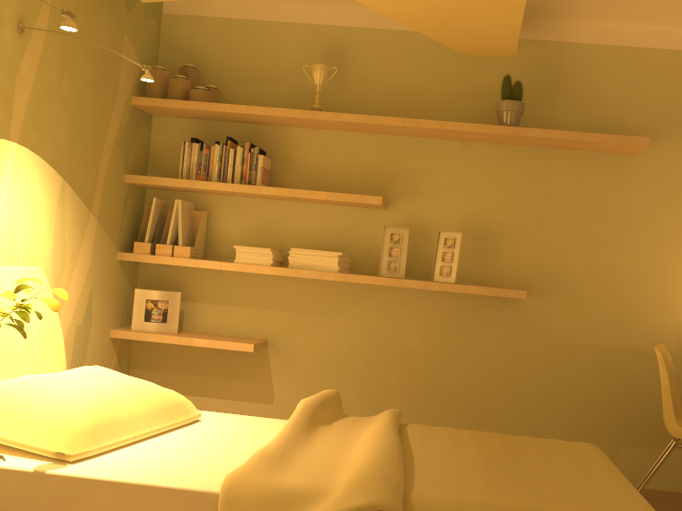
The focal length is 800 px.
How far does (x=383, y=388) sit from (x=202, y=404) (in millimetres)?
999

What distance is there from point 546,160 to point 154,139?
2.12 m

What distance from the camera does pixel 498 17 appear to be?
11.3 feet

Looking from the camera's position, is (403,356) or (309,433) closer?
(309,433)

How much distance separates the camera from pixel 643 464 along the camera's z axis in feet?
13.3

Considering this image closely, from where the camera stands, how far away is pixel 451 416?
4.20m

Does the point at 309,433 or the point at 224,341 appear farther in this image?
the point at 224,341

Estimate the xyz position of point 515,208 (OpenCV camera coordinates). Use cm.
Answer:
(92, -25, 418)

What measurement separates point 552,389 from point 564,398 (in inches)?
3.2

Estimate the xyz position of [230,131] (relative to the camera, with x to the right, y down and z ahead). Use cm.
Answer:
(-60, -68, 439)

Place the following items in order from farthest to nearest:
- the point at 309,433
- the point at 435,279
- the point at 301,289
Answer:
the point at 301,289
the point at 435,279
the point at 309,433

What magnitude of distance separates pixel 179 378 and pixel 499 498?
8.60 feet

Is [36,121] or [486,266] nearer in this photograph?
[36,121]

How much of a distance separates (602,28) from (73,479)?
3.39 meters

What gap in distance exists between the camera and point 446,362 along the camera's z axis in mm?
4205

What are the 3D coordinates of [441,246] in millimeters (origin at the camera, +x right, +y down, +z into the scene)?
(517, -48, 4057)

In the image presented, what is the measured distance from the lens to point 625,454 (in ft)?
13.4

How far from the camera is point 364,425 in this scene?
9.68ft

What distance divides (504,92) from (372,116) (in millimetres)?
679

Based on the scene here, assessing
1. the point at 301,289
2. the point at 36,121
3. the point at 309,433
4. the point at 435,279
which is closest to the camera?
the point at 309,433

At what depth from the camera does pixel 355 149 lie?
14.1 feet

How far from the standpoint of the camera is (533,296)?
4.16 meters

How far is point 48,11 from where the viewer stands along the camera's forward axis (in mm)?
3281
